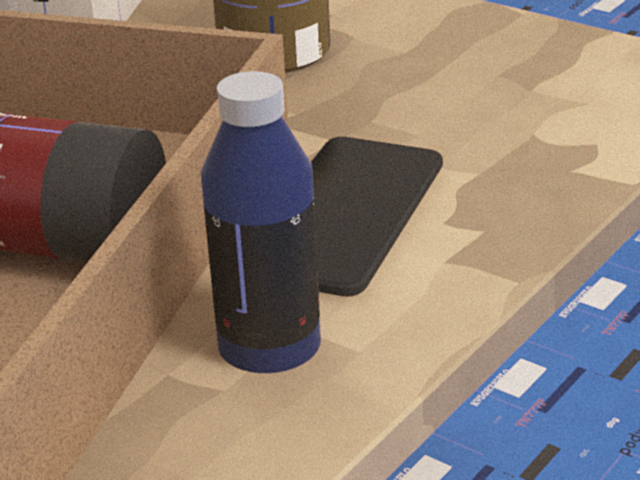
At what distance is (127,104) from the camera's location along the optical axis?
0.91 metres

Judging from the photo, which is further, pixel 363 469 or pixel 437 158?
pixel 437 158

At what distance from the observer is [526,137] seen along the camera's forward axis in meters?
0.89

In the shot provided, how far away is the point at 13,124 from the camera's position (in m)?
0.76

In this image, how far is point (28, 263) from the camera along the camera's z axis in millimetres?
784

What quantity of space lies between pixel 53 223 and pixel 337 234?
157 millimetres

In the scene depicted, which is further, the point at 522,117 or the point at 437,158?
the point at 522,117

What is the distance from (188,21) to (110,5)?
0.210 feet

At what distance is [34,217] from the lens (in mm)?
743

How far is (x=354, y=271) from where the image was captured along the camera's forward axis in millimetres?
754

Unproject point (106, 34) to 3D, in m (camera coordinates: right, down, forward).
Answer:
(-0.134, -0.129, 0.884)

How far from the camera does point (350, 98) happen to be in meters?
0.95

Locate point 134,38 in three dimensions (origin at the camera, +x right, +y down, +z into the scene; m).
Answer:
(-0.116, -0.126, 0.880)

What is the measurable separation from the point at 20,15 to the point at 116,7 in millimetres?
156

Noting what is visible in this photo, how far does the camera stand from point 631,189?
831 millimetres

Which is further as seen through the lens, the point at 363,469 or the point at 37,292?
the point at 37,292

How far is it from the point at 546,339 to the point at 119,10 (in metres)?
0.86
